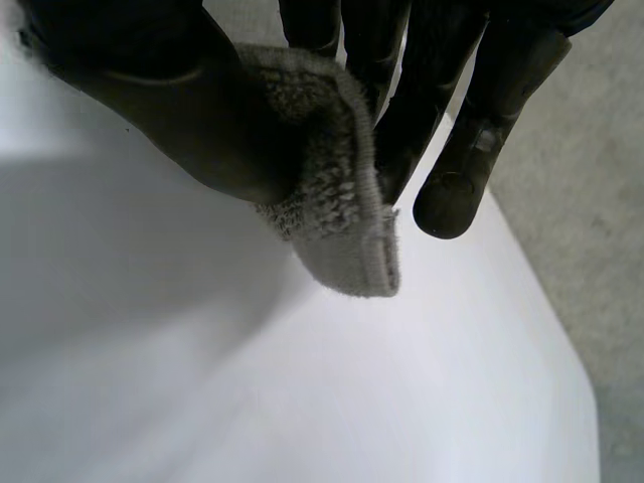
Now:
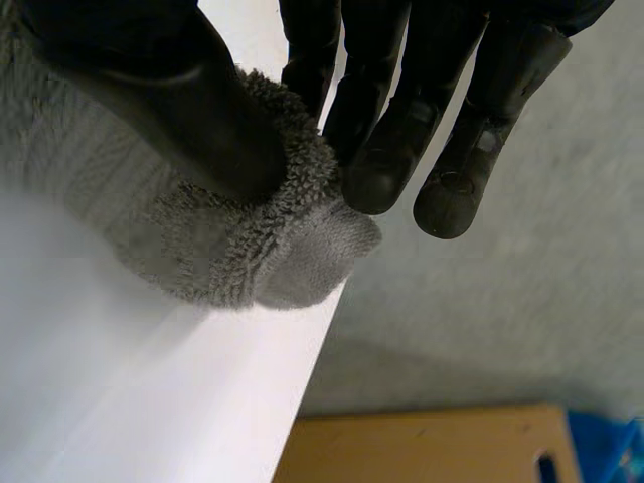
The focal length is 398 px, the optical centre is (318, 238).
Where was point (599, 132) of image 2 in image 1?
out of view
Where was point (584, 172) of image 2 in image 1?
out of view
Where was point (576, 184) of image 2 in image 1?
out of view
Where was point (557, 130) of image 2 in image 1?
out of view
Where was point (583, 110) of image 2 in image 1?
out of view
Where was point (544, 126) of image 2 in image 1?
out of view
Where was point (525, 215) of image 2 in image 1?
out of view
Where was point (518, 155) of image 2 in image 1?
out of view
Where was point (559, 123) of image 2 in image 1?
out of view
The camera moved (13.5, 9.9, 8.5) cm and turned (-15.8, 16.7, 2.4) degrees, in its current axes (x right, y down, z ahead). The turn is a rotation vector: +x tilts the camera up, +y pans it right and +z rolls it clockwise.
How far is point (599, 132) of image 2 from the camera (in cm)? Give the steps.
In image 1: out of view, so can't triangulate
Depth by eye ~ 51.4 cm
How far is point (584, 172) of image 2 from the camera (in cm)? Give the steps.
In image 1: out of view, so can't triangulate
Depth by eye ~ 54.6 cm
